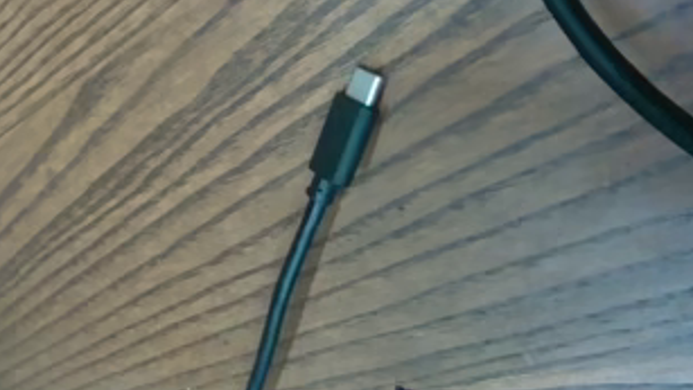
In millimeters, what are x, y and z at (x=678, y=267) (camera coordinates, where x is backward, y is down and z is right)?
(-165, 15, 65)

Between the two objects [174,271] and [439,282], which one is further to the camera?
[174,271]

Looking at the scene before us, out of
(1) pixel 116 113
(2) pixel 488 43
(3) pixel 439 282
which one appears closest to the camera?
(2) pixel 488 43

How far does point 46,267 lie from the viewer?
261mm

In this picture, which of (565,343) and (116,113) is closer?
(565,343)

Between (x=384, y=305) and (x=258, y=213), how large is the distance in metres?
0.042

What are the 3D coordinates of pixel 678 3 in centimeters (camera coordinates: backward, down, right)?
(-14.6, -3.5, 5.8)

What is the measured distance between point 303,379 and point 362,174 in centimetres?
7.2

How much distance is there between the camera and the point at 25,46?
0.732ft

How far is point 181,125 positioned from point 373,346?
8.2 centimetres

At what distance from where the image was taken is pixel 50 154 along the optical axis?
23.6 cm

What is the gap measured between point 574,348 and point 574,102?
0.058m

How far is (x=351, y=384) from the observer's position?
0.706 ft

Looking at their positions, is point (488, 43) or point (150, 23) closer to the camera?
point (488, 43)

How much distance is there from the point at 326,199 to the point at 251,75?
3.8 centimetres

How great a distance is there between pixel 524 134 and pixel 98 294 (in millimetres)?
159

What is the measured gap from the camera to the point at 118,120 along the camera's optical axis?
0.712ft

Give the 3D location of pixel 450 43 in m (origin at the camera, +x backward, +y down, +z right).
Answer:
(-0.166, -0.033, 0.021)

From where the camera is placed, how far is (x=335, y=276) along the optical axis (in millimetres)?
203

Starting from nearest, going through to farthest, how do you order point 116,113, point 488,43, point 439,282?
point 488,43
point 439,282
point 116,113

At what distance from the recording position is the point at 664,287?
0.167 metres

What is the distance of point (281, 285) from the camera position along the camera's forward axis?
194mm

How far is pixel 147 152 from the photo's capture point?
0.709 ft
